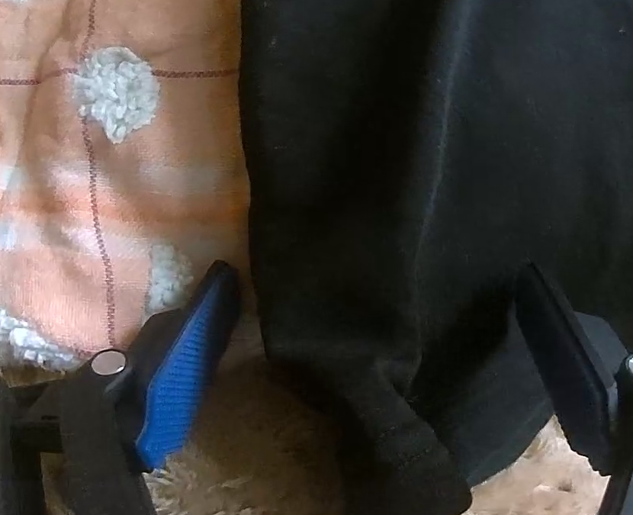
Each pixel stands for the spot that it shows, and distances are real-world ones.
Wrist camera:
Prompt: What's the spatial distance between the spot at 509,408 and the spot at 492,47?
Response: 9.6 cm.

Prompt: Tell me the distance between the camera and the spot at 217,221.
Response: 10.9 cm.

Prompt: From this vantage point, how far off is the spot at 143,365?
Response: 8.3 cm.

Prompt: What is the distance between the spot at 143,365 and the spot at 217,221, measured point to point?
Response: 4.0 cm.

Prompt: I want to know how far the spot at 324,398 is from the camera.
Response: 9.4 cm.

